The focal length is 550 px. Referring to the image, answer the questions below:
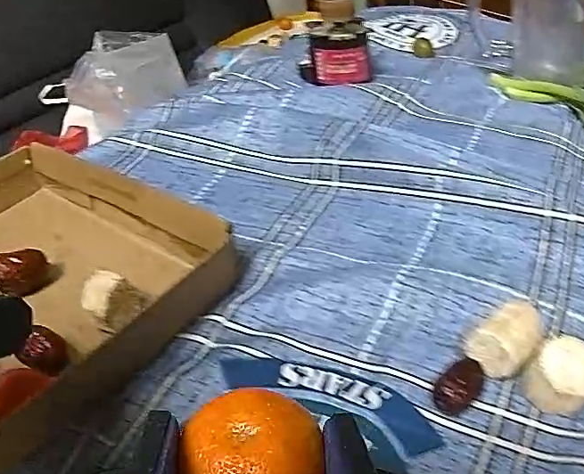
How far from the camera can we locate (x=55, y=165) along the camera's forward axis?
35.8 centimetres

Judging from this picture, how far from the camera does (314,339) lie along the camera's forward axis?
0.260 meters

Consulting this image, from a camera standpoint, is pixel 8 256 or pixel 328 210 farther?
pixel 328 210

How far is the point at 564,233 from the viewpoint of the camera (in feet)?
0.949

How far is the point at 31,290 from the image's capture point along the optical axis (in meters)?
0.287

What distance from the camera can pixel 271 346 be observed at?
257mm

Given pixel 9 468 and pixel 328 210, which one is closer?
pixel 9 468

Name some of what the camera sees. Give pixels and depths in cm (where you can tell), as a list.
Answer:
- dark jar [339, 49]: 48.3 cm
- dark date [459, 383]: 21.4 cm
- glass jug [548, 22]
- black sofa [40, 71]: 103.0 cm
- tangerine [251, 459]: 10.7 cm
- box [183, 285]: 25.3 cm

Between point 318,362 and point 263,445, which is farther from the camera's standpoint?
point 318,362

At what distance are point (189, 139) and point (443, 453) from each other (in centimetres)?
30.3

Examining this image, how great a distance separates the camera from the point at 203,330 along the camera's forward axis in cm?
26.9

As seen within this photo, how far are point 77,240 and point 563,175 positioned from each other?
33.3 centimetres

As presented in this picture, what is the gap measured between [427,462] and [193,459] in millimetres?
126

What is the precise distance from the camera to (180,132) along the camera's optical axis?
42.4 centimetres

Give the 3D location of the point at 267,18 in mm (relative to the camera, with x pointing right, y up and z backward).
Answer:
(-58, 592, -1398)

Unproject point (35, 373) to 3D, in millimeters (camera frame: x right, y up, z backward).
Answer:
(-112, -59, -216)

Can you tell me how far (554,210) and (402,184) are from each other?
9.9 cm

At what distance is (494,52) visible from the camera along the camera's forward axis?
0.483 meters
